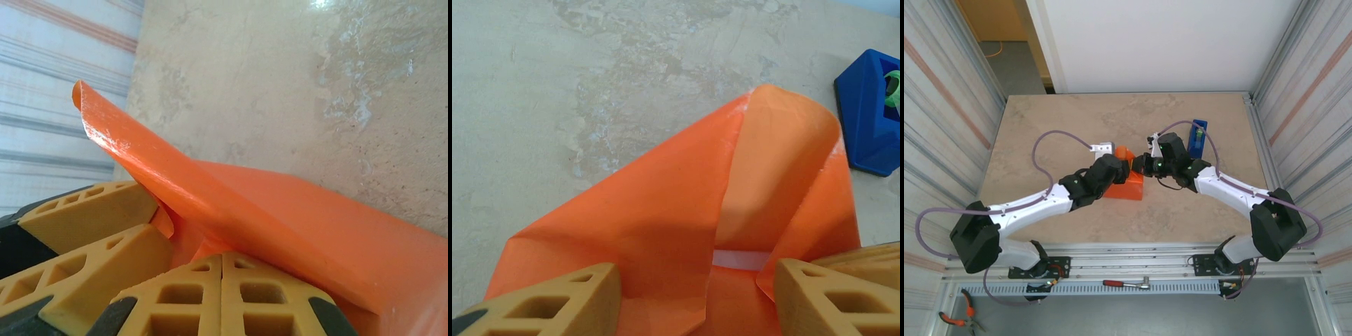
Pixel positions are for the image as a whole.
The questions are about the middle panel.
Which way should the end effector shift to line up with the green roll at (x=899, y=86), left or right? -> right
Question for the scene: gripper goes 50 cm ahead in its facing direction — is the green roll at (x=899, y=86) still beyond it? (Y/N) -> N
